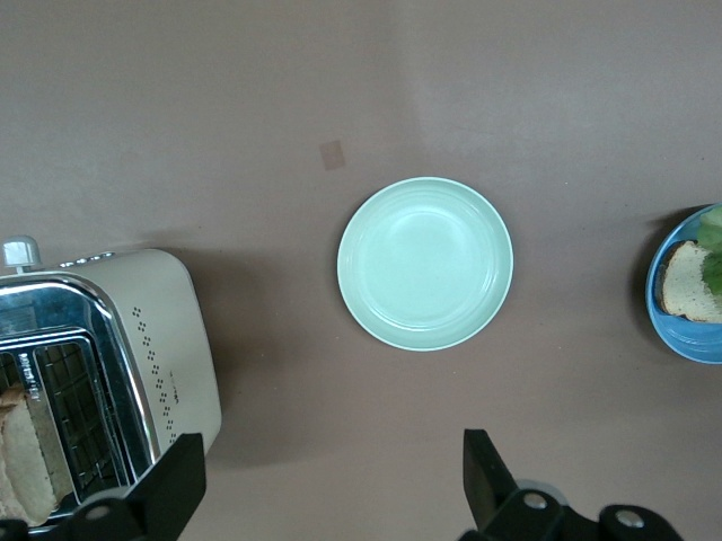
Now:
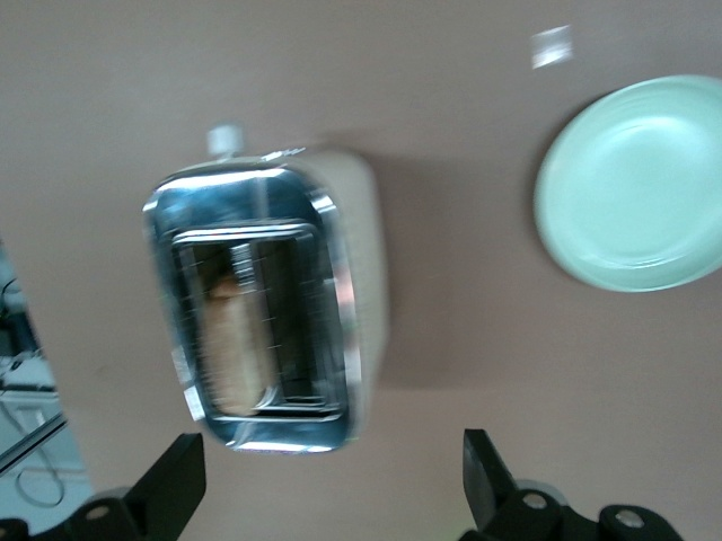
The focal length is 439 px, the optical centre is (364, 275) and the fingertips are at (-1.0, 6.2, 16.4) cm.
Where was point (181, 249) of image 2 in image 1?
out of view
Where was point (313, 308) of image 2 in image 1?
[105, 404]
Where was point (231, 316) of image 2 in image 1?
[9, 425]
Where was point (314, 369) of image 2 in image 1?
[112, 464]
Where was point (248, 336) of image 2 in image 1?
[35, 442]
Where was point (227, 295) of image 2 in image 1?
[11, 404]
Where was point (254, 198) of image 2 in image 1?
[31, 310]
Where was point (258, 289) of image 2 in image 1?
[50, 393]
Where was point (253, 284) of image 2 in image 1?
[38, 390]
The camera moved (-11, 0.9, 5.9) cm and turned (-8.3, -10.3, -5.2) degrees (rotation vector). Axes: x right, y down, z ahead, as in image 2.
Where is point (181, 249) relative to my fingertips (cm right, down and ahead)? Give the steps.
Same point in image 1: out of view, so can't triangulate
Estimated depth ≈ 33.1 cm
Right of the camera = (x - centre x) * depth / focal length = (181 - 364) * 33.1 / 439 = -13.8 cm
Down from the camera = (y - centre y) * depth / focal length = (249 - 275) * 33.1 / 439 = -2.0 cm
From the fingertips = (right, down, depth) - fingertips = (-13.8, -2.0, 33.1) - (-1.0, 6.2, 16.4) = (-12.8, -8.2, 16.7) cm
Between the fingers? no
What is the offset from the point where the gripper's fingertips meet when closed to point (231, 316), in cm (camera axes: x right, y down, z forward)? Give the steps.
Same point in image 1: (9, 425)
Lens distortion: small
Corrected for the turn = (9, 425) rotated by (8.3, 10.3, 5.2) degrees = (125, 320)
Parallax in x = 125 - 231 = -106 px
Pixels from centre = 125 - 364 = -239 px
Depth = (focal length * move right - pixels from centre * move ahead) / parallax = (439 * (-11) - (-239) * 5.9) / (-106) = (-4829 - (-1410.1)) / (-106) = -3418.9 / (-106) = 32.3 cm
Right of the camera = (x - centre x) * depth / focal length = (231 - 364) * 32.3 / 439 = -9.8 cm
Down from the camera = (y - centre y) * depth / focal length = (316 - 275) * 32.3 / 439 = 3.0 cm
From the fingertips = (right, down, depth) - fingertips = (-9.8, 3.0, 32.3) - (-1.0, 6.2, 16.4) = (-8.8, -3.2, 15.9) cm
Between the fingers? no
